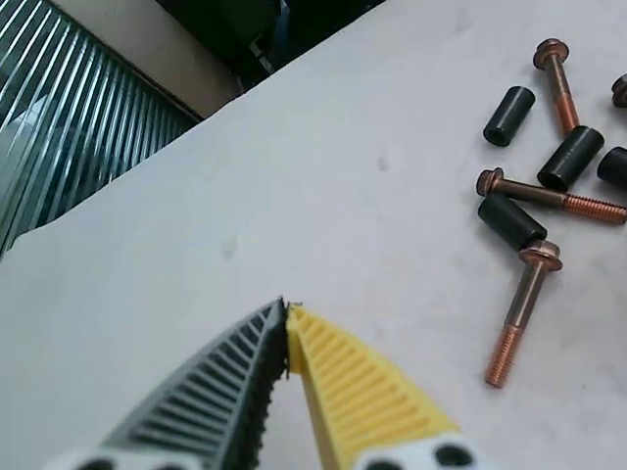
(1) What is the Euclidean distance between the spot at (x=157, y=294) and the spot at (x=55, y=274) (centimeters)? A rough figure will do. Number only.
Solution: 20
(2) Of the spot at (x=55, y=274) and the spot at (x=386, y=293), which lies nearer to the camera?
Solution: spot at (x=386, y=293)
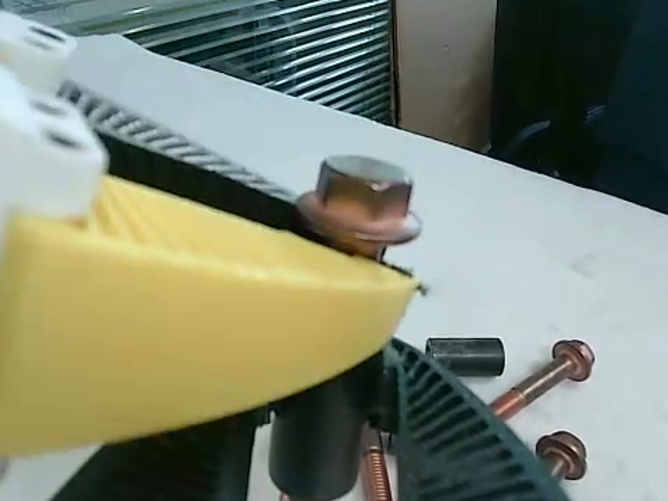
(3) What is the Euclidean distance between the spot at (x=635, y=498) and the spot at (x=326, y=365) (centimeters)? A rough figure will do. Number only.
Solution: 22
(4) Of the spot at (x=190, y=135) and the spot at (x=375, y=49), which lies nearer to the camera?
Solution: spot at (x=190, y=135)
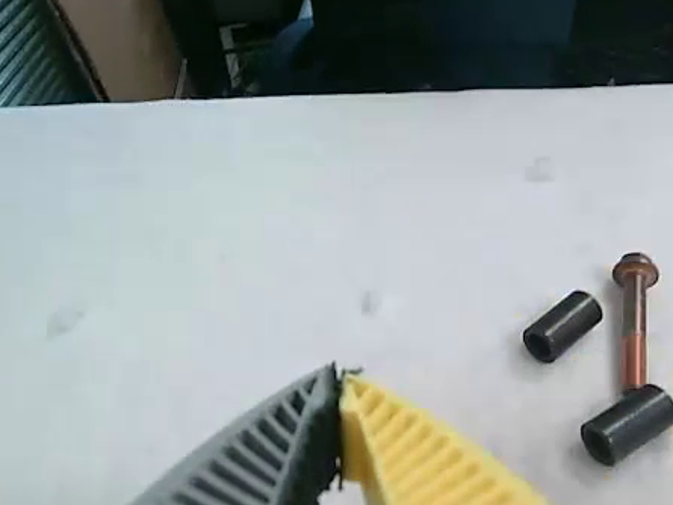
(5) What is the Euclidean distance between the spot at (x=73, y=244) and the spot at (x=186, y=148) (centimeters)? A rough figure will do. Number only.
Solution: 10
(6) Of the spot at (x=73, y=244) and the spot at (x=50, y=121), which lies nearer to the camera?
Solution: spot at (x=73, y=244)
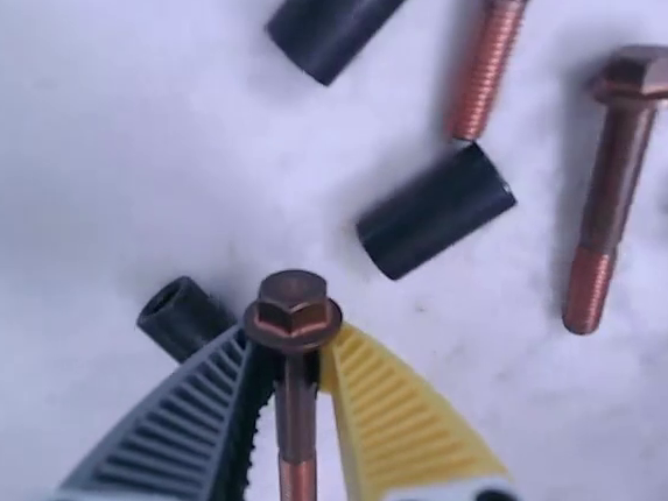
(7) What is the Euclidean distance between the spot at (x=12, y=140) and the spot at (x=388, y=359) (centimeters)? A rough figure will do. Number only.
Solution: 10
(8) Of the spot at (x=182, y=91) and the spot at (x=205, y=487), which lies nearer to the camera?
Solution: spot at (x=205, y=487)
